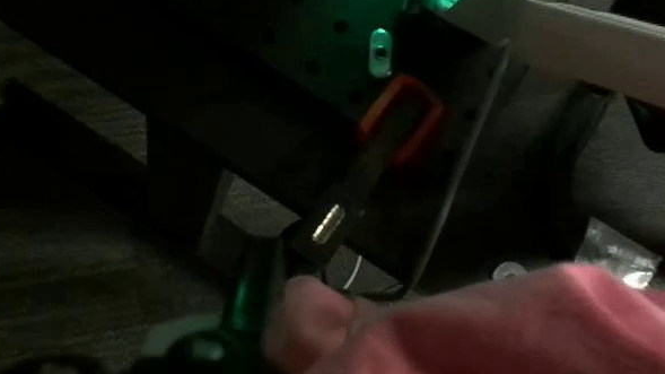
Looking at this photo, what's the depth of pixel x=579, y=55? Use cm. 26.5
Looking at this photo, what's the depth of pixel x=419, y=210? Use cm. 38.5
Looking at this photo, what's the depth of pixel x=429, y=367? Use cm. 18.6
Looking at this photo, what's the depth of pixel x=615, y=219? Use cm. 41.0
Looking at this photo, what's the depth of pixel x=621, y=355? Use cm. 16.8
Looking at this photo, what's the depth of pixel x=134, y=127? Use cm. 121.7
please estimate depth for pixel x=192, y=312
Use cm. 119.0
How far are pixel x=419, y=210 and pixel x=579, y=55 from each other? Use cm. 13.7
